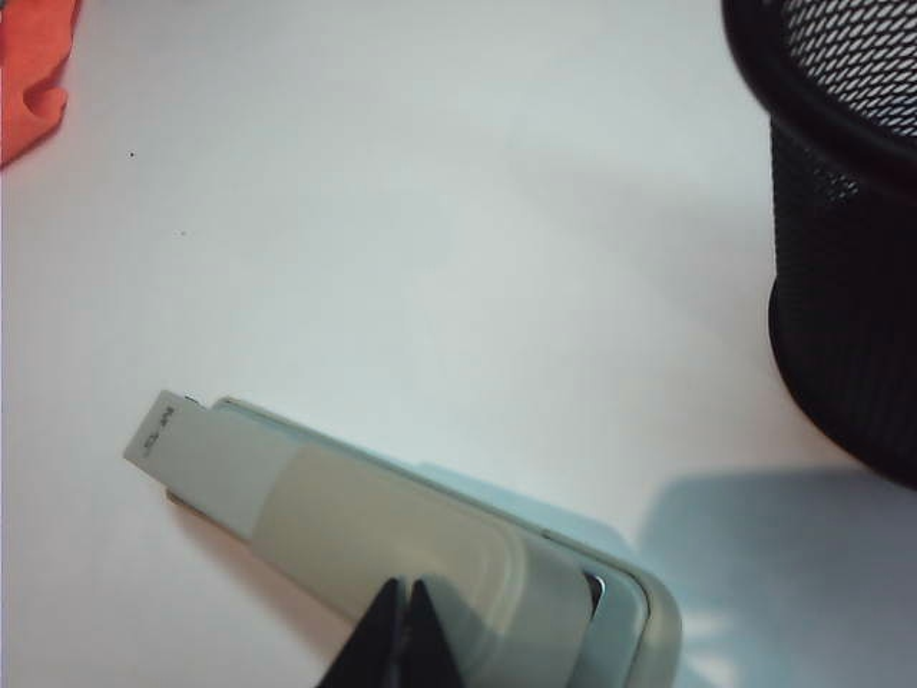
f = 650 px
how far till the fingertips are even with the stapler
Approximately 7 mm

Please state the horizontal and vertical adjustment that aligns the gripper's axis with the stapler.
Right by 17 mm, down by 11 mm

